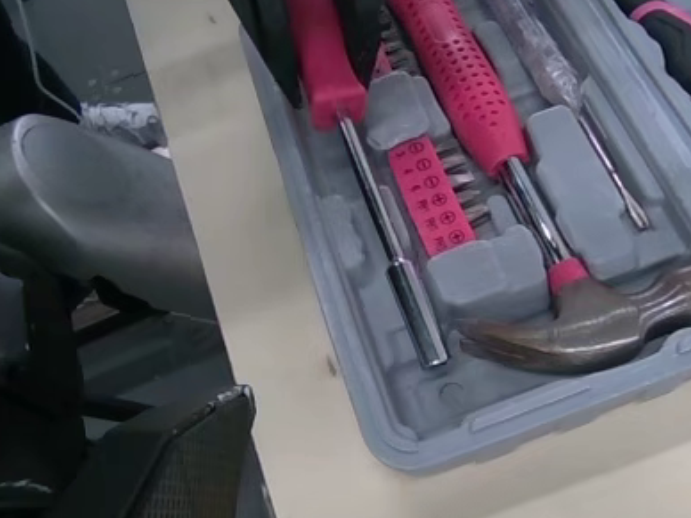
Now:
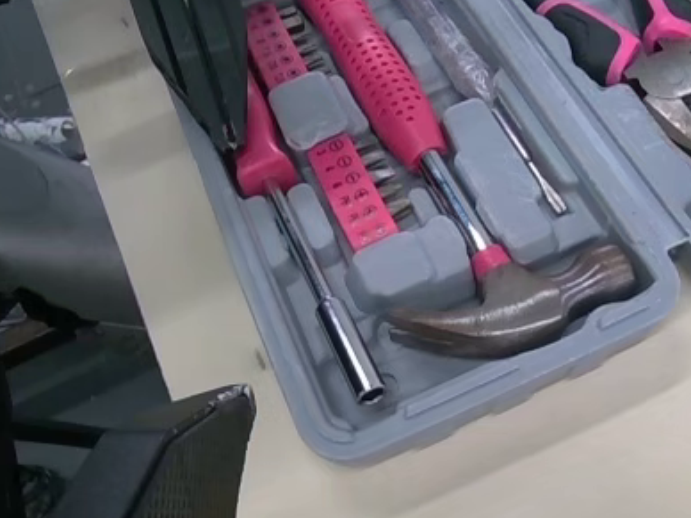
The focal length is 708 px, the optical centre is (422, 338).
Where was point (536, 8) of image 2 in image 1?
[630, 13]
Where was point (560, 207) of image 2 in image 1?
[643, 222]
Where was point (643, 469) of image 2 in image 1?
out of view
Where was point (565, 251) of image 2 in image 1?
[646, 269]
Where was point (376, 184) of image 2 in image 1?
[455, 189]
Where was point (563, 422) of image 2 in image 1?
[635, 447]
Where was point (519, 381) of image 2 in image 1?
[592, 403]
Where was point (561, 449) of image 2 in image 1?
[632, 474]
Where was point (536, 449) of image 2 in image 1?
[605, 472]
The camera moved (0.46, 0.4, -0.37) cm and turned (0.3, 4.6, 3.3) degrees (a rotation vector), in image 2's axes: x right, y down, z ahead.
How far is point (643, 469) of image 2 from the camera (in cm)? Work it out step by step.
Same point in image 1: out of view, so can't triangulate
Depth ≈ 20.5 cm
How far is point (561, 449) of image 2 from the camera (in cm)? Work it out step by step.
Same point in image 1: (632, 474)
Lens distortion: small
Without the rotation = (632, 474) rotated by (-0.3, -4.6, -3.3) degrees = (579, 465)
Shift in x = 579 - 561 = 18 px
Pixels from centre = 579 - 422 = 157 px
Depth = (focal length * move right - pixels from centre * move ahead) / shift = (708 * 0.46 - 157 * (-0.37)) / 18 = (325.68 - (-58.09)) / 18 = 383.77 / 18 = 21.3 cm
